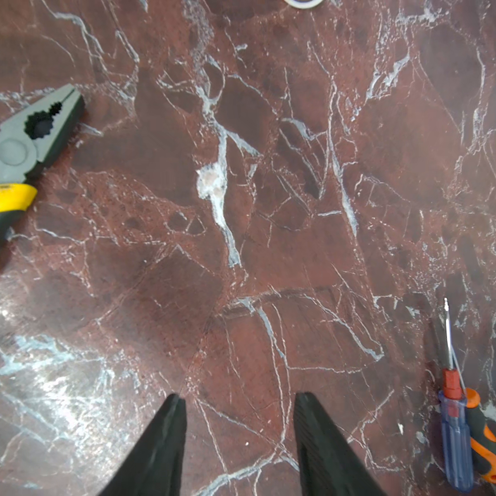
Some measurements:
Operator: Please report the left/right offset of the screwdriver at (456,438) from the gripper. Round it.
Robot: Right 19cm.
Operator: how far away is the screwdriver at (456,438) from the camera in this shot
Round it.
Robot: 24cm.
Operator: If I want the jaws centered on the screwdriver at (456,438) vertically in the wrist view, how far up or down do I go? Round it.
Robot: Down 16cm.
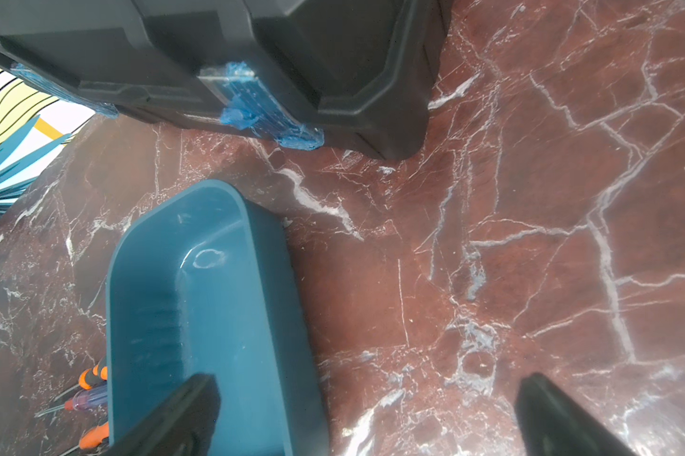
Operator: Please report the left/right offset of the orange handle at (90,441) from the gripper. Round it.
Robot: Left 28cm.
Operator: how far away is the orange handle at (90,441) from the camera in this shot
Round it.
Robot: 33cm.
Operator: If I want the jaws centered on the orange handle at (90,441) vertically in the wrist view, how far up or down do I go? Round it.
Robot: Down 26cm.
